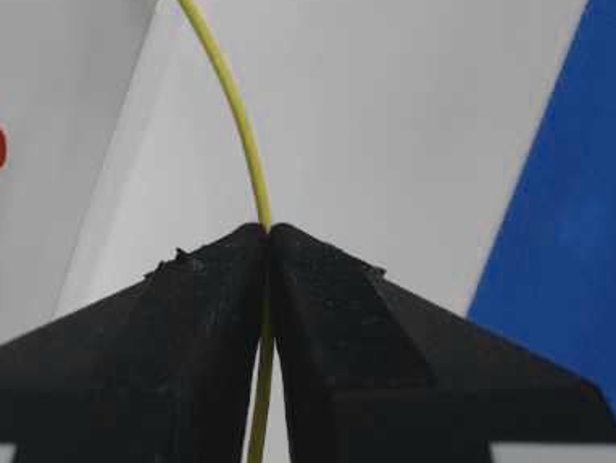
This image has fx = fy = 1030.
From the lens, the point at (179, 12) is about 20.1 centimetres away.
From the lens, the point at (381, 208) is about 22.2 centimetres away.
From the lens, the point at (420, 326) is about 10.1 centimetres away.
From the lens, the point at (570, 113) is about 23.1 centimetres away.
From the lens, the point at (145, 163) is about 20.8 centimetres away.
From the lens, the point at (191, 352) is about 9.0 centimetres away.
